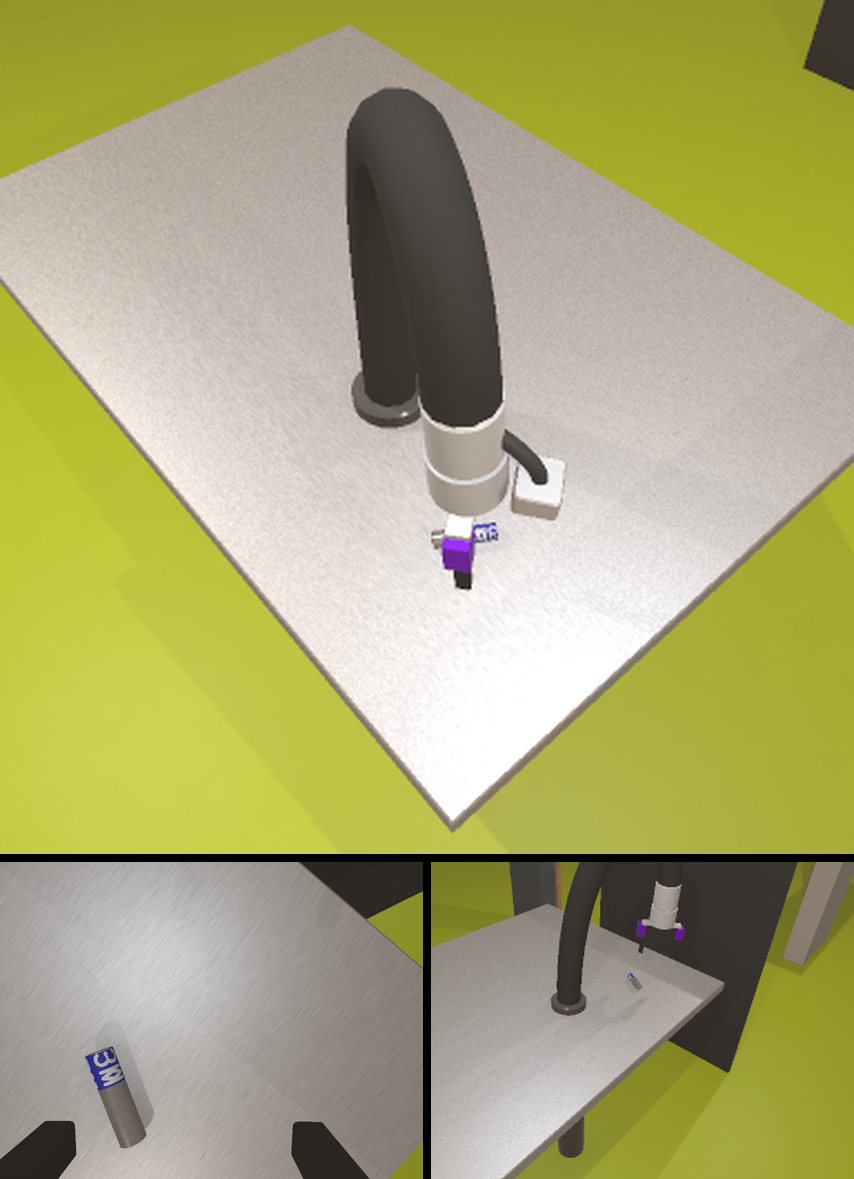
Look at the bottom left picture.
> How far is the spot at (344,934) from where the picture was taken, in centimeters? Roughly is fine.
The camera is 18 cm from the spot at (344,934).
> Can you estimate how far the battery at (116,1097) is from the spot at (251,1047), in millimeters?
I get 94 mm.
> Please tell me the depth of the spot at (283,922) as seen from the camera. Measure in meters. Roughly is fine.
I'd estimate 0.18 m.
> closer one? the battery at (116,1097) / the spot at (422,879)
The battery at (116,1097), it seems.
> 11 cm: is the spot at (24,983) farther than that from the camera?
Yes
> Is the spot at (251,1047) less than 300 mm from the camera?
Yes
